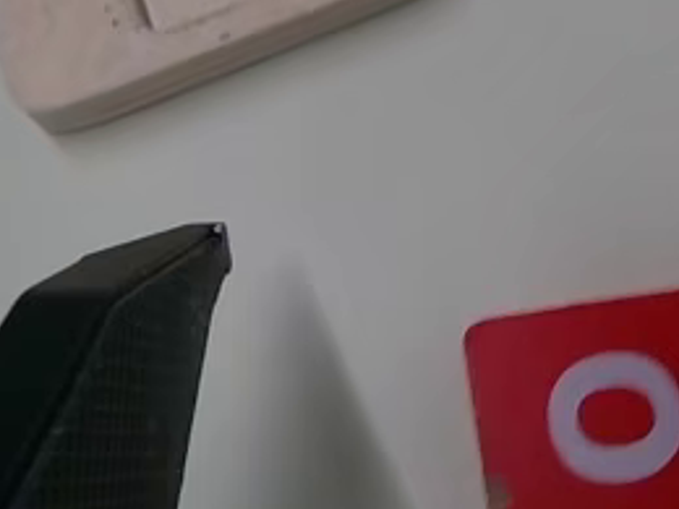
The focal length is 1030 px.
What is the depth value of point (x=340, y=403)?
0.130 m
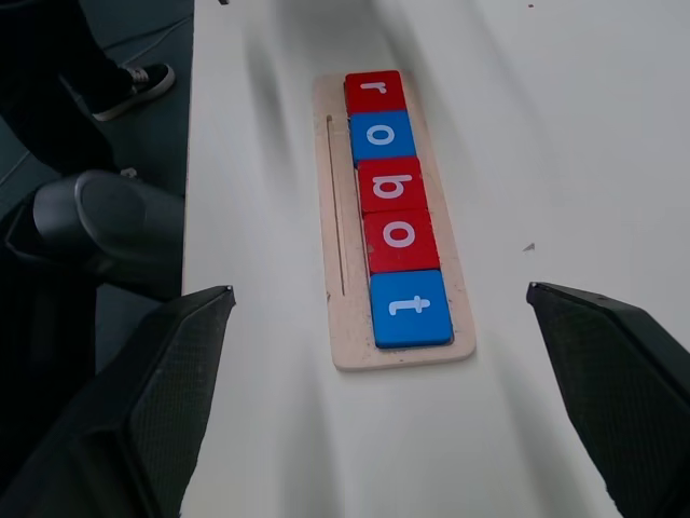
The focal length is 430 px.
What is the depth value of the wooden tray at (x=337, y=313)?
0.191 m
